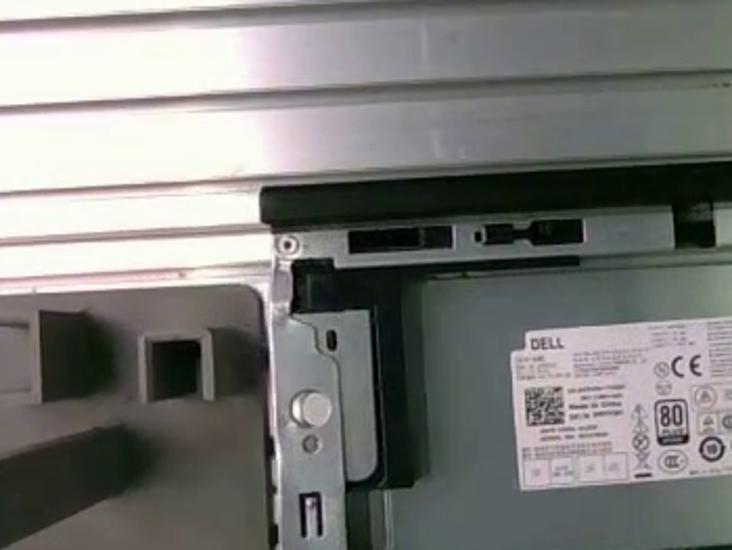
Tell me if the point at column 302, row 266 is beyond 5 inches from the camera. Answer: Yes
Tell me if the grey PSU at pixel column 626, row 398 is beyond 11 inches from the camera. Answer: No
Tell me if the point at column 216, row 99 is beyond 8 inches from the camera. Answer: Yes
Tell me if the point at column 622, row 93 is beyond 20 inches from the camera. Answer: No
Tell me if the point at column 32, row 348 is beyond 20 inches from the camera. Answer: No
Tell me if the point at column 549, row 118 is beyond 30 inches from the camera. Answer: No
